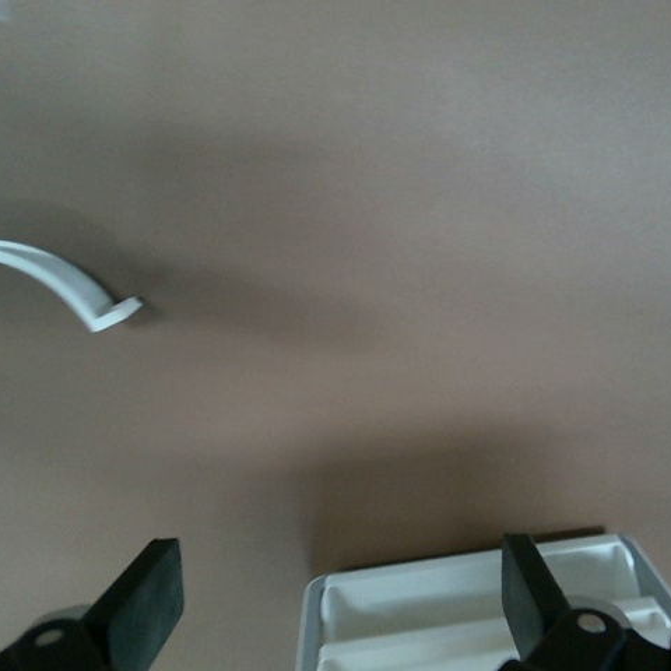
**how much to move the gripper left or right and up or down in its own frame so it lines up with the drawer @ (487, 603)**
Right 9.9 cm, down 17.8 cm.

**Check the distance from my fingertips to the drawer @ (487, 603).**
33.5 cm.

